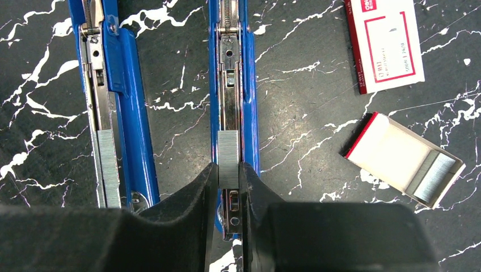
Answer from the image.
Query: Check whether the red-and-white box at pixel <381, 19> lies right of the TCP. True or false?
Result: true
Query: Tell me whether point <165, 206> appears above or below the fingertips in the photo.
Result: below
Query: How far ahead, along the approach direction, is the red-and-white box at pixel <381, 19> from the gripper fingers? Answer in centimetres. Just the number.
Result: 8.1
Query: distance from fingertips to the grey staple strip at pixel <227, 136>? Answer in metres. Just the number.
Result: 0.019
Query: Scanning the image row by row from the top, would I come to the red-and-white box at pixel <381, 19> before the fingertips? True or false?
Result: true
